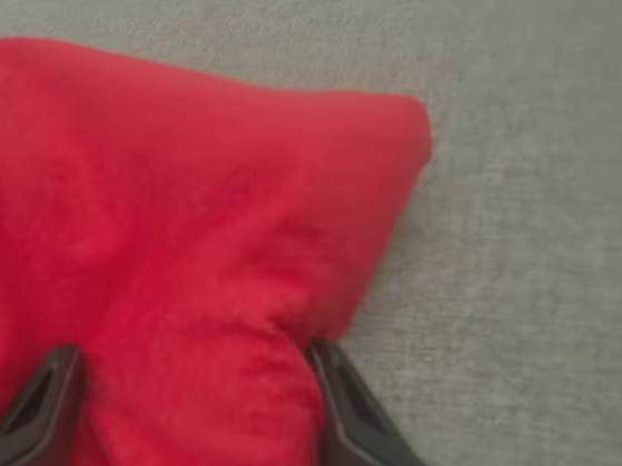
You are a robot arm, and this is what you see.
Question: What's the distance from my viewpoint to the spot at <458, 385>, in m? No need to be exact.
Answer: 0.09 meters

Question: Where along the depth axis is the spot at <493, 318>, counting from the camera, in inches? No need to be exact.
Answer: 4 inches

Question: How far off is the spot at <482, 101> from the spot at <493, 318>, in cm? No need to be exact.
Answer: 6 centimeters

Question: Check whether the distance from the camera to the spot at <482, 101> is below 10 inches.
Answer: yep

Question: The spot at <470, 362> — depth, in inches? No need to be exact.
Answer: 4 inches

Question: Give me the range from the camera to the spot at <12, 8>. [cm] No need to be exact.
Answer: 24 centimeters

